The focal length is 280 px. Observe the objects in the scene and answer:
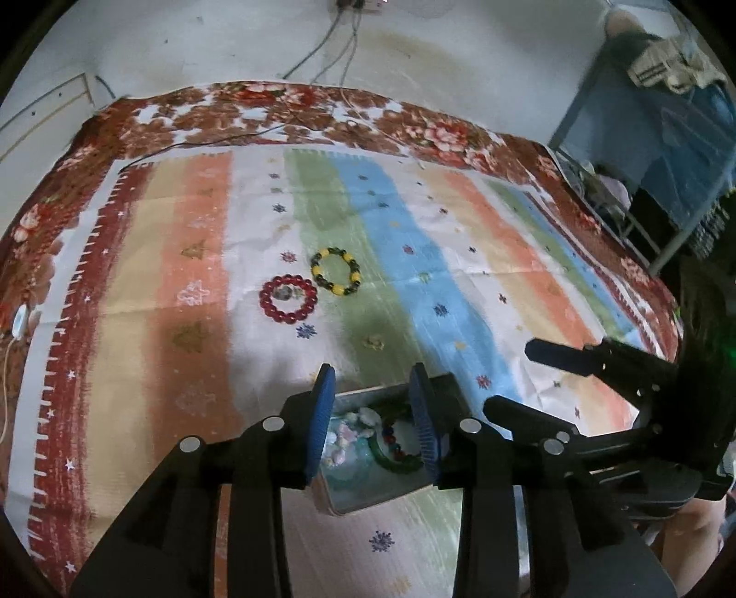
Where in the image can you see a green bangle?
(399, 463)

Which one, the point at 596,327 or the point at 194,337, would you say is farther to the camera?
the point at 596,327

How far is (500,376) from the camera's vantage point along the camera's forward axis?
1.106 ft

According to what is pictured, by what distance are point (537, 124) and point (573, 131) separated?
243 millimetres

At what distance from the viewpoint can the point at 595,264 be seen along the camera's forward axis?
713mm

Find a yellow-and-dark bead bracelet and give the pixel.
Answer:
(335, 272)

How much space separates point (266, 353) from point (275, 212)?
0.812 ft

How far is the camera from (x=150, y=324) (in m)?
0.25

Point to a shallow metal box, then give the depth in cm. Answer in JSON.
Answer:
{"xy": [368, 483], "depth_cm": 22.5}

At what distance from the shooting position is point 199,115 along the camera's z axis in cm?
54.7

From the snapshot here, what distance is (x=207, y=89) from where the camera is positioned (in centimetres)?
60.9

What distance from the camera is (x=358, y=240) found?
16.91 inches

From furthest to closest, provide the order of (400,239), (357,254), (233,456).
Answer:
(400,239) > (357,254) > (233,456)

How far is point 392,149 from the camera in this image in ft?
2.37

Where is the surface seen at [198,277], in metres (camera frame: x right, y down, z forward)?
(-0.217, -0.034, 0.306)

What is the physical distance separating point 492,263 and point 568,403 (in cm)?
29.2

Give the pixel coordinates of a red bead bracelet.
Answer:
[289,299]

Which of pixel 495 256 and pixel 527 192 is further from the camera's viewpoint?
pixel 527 192

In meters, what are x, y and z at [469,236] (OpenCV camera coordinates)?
(0.197, -0.137, 0.538)

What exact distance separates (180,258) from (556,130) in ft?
5.64

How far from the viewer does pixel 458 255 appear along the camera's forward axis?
481 mm
